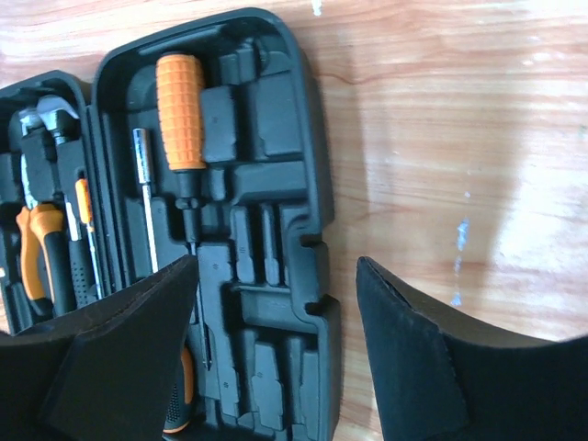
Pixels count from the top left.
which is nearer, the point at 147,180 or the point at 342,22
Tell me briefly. The point at 342,22, I think.
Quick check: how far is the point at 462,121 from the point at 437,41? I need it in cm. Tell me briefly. approx 3.8 cm
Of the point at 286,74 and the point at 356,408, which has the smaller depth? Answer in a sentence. The point at 286,74 is nearer the lens.
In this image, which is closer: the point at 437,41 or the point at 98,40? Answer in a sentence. That's the point at 437,41.
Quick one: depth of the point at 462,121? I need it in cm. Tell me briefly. 16.0 cm, roughly.
